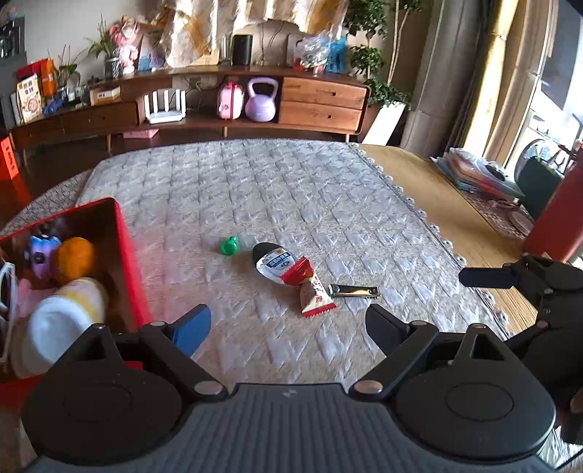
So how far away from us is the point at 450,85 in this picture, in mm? 1283 mm
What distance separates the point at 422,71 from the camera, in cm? 137.9 cm
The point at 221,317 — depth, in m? 0.234 m
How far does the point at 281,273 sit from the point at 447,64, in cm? 176.5 cm
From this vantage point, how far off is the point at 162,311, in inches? 9.0 in
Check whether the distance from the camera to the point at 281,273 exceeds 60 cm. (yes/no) no
